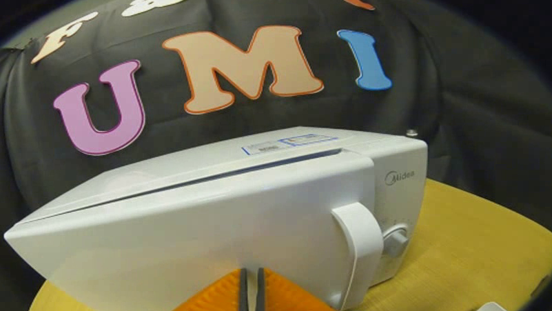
- From this vantage point, how far off is point (389, 47)?
- Point (389, 47) sits about 568 millimetres away.
- Who's farther from the camera here, point (193, 89) or point (315, 72)?
- Point (315, 72).
- Can you tell me which is farther away, point (328, 41) or point (109, 75)?
- The farther one is point (328, 41).
- Estimate depth: point (408, 60).
- I'd say 559 millimetres.
- Any idea how far point (193, 89) is from point (389, 47)?
- Estimated: 613 millimetres.
- Give me the direct distance from point (408, 60) to point (109, 75).
- Around 856 millimetres, point to point.
- Depth estimate for point (226, 67), please.
- Looks like 492 millimetres.
